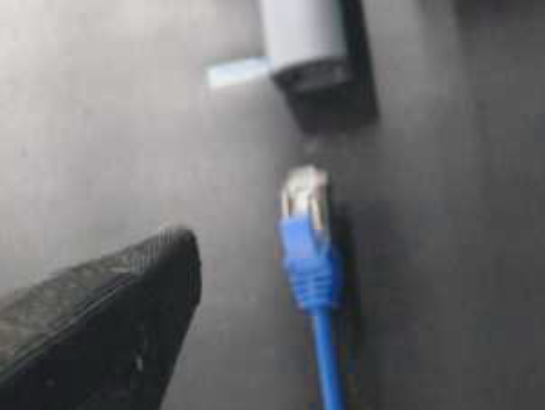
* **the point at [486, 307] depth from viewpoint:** 11.8 in
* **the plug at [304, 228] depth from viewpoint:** 11.7 in
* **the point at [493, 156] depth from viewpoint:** 12.3 in
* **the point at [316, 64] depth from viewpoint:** 12.6 in
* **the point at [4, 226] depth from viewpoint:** 13.3 in
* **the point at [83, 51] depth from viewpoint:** 13.8 in
